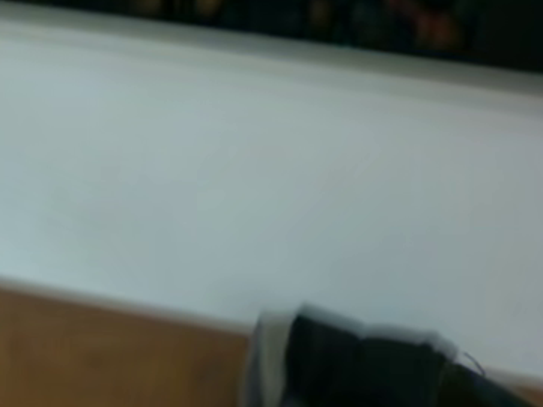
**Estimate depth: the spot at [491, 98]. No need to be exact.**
0.52 m

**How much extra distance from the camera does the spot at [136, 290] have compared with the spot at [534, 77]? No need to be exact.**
0.13 m

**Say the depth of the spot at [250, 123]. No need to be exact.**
0.54 m

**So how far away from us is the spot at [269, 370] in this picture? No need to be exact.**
0.55 m

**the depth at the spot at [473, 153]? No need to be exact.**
0.55 m

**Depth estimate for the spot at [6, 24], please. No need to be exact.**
0.49 m

